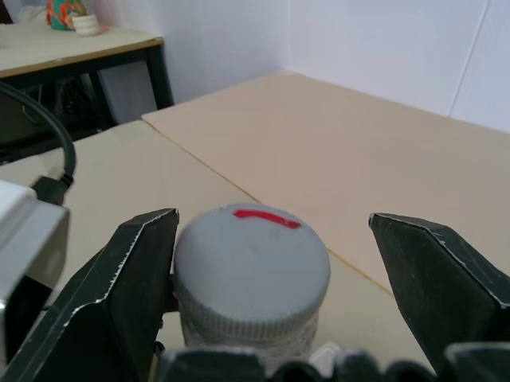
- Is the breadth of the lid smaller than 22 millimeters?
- no
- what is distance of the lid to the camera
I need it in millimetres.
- Approximately 89 millimeters.
